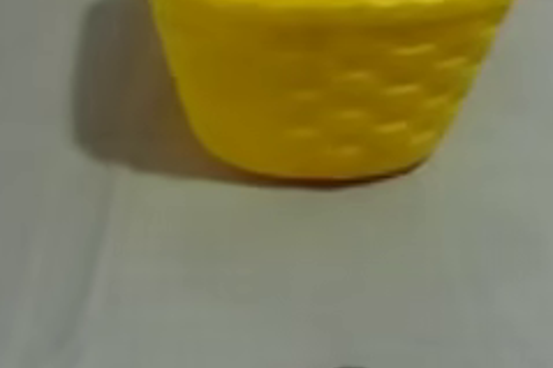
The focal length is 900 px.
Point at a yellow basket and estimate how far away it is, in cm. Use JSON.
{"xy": [364, 3], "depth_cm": 39.2}
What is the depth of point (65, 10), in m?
0.621
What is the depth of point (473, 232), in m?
0.452
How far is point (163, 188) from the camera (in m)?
0.465
